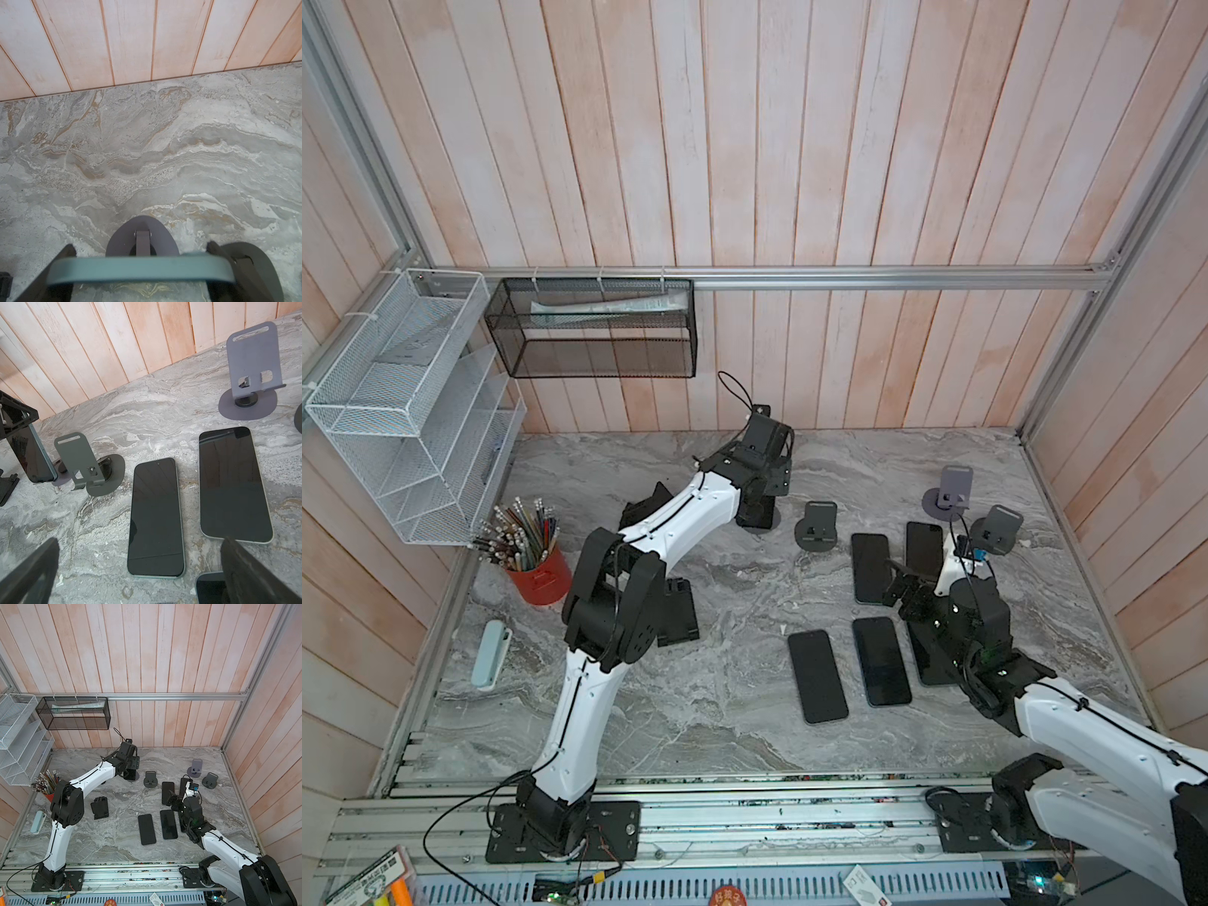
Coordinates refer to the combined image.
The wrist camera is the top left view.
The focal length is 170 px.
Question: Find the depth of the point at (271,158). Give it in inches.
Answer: 10 in, roughly.

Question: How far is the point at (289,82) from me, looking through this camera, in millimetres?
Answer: It's 311 mm away.

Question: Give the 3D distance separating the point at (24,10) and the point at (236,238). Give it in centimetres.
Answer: approx 36 cm

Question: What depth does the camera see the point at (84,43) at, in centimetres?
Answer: It's 24 cm away.

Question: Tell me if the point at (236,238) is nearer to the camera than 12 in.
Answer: yes

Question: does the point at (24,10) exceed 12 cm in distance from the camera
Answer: yes

